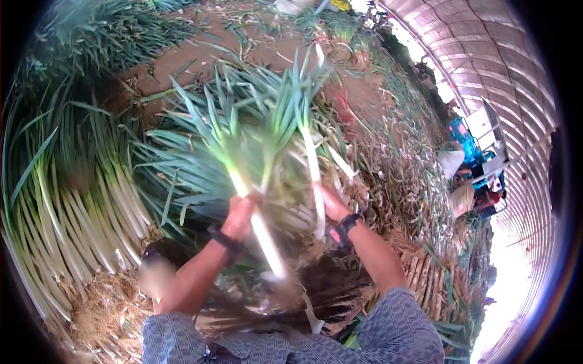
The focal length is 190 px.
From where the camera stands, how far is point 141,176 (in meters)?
0.650

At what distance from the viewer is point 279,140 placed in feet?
2.451

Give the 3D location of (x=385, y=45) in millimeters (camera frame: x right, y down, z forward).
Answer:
(2042, -2489, 2504)

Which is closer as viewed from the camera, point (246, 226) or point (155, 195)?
point (246, 226)

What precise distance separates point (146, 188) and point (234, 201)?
538mm

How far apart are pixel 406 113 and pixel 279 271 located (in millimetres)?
2743

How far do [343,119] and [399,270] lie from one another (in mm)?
1215

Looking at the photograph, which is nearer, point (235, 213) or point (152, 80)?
point (235, 213)

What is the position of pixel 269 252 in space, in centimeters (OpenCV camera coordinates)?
(-2.0, 16.0, 36.2)

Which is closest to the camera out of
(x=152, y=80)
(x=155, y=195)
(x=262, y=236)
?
(x=262, y=236)

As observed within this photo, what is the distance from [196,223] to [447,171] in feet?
11.500

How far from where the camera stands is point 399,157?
155.5cm

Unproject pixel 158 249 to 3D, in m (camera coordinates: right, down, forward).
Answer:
(-0.244, 0.151, 0.296)

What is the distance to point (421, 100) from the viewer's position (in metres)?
2.878

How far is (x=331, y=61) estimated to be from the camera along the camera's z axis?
1618 millimetres

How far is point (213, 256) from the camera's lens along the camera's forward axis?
31.9 centimetres

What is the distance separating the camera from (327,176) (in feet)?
2.579

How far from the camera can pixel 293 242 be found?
2.536 feet

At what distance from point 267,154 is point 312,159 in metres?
0.213

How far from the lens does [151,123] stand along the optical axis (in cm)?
77.7

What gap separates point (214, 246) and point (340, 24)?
97.19 inches

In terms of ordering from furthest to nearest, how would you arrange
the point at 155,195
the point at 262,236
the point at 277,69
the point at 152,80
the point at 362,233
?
the point at 277,69 → the point at 152,80 → the point at 155,195 → the point at 362,233 → the point at 262,236
